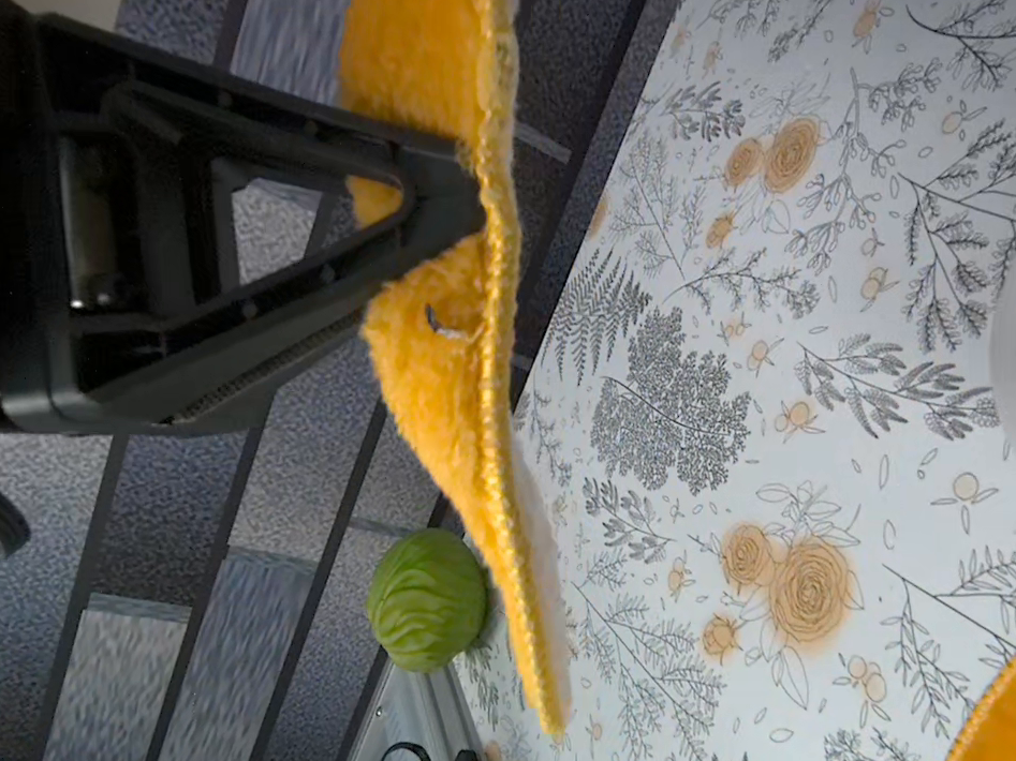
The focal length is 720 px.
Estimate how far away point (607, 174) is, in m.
0.611
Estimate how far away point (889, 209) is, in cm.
31.7
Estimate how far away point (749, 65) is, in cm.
43.7
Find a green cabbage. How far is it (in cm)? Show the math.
Position in the image: (426, 598)
Edges: (391, 548), (465, 651)
Size in pixels = √((465 - 391)² + (651 - 548)²) = 127 px
True size ≈ 9.0 cm
Distance from the camera = focal length · true size / size in pixels = 720 · 9.0 / 127 = 51.0 cm
